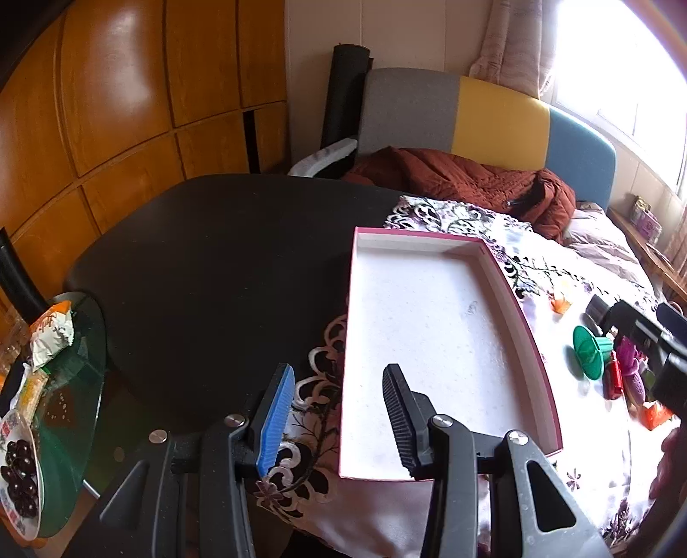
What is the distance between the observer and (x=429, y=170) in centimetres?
67.3

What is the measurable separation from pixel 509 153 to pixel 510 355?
87.7cm

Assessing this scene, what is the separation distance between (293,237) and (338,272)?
0.11 metres

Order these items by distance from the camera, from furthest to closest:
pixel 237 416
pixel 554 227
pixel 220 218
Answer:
pixel 554 227 > pixel 220 218 > pixel 237 416

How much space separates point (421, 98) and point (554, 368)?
3.228ft

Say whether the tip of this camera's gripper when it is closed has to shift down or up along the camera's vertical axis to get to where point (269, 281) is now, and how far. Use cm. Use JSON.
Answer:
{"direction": "up", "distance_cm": 5.7}

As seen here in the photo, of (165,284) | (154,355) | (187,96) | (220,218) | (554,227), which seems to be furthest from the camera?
(187,96)

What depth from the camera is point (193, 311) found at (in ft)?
0.93

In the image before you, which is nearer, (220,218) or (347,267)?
(347,267)

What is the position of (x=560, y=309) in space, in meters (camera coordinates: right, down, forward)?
(0.316, 0.014, 0.274)

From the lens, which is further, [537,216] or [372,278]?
[537,216]

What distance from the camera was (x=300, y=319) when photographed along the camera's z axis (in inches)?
10.71

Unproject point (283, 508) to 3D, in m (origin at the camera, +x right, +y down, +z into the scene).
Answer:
(-0.041, 0.157, 0.150)

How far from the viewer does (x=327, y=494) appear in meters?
0.15

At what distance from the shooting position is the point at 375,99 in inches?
31.78

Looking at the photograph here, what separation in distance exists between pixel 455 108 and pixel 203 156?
3.134 ft

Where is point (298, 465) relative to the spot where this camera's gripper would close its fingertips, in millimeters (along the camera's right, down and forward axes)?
(-29, 90, 40)

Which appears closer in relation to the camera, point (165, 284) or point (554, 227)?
point (165, 284)

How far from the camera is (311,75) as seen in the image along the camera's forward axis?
0.99m

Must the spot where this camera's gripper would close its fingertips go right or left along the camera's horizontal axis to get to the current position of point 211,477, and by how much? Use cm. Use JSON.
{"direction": "left", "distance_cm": 3.2}

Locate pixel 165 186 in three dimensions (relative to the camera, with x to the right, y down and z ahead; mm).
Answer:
(-580, -385, 694)

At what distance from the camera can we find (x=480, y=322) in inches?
10.24

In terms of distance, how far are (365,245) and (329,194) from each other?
204 millimetres

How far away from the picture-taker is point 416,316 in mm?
268

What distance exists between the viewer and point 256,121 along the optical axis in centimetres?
95.7

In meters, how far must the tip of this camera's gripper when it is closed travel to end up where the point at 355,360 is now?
0.10

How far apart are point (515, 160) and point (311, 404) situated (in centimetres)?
102.4
